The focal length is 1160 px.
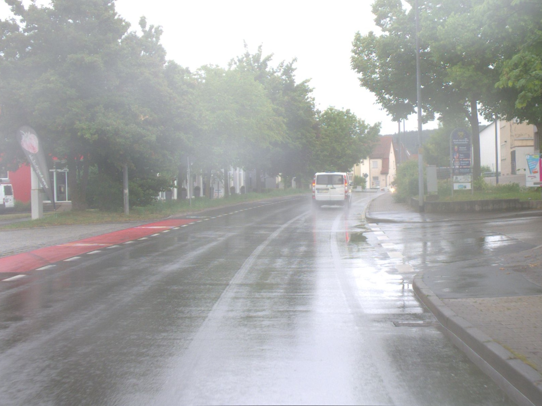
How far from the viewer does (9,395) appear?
8.37m

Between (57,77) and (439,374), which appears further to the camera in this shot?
(57,77)

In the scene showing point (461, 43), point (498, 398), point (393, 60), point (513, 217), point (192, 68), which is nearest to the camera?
point (498, 398)

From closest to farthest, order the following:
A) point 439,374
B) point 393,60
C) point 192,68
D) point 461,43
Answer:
1. point 439,374
2. point 461,43
3. point 393,60
4. point 192,68

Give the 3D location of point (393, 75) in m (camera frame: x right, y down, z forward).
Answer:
(4.59, -4.77, 43.54)

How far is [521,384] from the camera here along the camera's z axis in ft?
27.9

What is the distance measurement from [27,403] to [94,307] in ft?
111

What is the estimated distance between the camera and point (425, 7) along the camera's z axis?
4340cm

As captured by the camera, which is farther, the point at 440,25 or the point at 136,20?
the point at 136,20

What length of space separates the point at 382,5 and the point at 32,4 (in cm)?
1309

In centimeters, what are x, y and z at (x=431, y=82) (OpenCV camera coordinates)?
(582, -434, 4204)

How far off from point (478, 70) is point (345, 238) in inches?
808

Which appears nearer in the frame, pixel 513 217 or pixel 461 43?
pixel 513 217

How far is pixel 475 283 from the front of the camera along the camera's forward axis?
50.6 ft

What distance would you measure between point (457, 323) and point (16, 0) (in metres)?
34.1

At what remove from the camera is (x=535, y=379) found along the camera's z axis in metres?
8.28

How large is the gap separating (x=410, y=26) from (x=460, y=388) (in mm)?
34866

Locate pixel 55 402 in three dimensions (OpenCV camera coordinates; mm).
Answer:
(-1495, 1372, 8057)

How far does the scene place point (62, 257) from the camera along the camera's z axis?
73.9ft

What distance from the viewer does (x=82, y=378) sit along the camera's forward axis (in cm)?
890

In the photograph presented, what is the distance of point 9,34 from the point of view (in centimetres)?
4285

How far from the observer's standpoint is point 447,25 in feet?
128

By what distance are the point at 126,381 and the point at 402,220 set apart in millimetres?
29773
